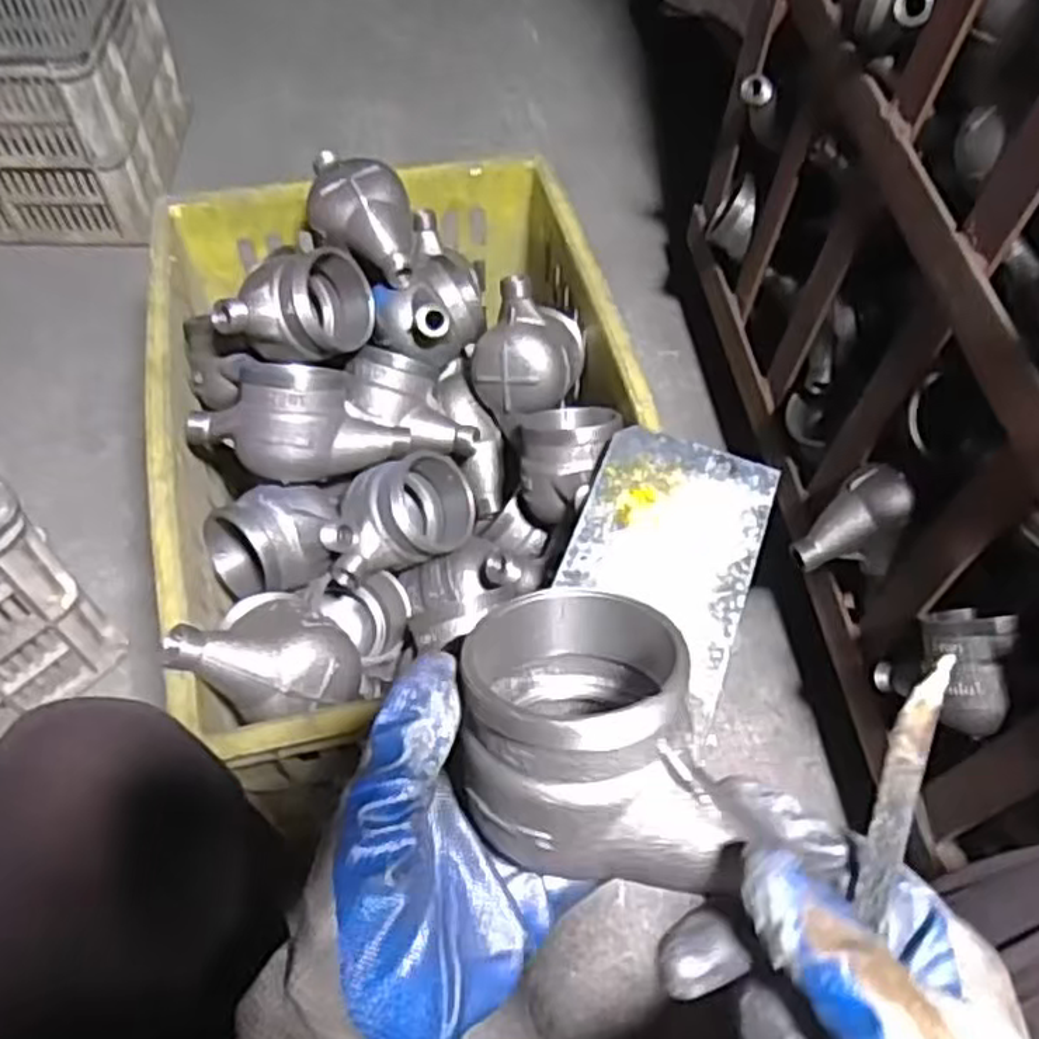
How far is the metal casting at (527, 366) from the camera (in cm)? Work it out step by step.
Endpoints: (575, 320), (492, 416)
Real size ≈ 10.7 cm
Apparent size = √((575 − 492)² + (416 − 320)²) = 127 px
Focal length ≈ 900 px
Depth = focal length × real size ÷ apparent size = 900 × 10.7 ÷ 127 = 75.8 cm
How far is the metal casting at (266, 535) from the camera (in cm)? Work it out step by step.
Endpoints: (205, 521), (337, 521)
Real size ≈ 10.2 cm
Apparent size = 337 − 205 = 132 px
Depth = focal length × real size ÷ apparent size = 900 × 10.2 ÷ 132 = 69.5 cm
